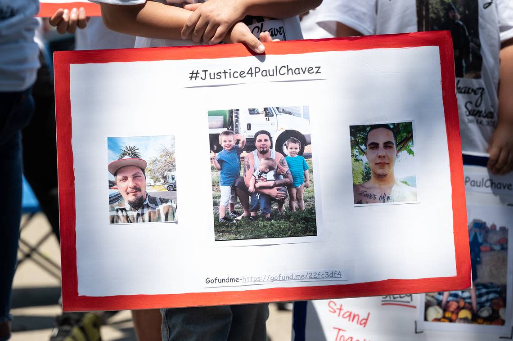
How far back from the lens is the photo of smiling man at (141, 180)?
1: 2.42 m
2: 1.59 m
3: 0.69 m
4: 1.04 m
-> 2
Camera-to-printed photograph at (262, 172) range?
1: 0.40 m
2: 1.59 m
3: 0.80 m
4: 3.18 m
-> 2
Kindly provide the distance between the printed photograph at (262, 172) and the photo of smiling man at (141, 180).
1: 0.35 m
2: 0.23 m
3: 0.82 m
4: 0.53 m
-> 2
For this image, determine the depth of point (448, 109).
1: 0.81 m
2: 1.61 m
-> 2
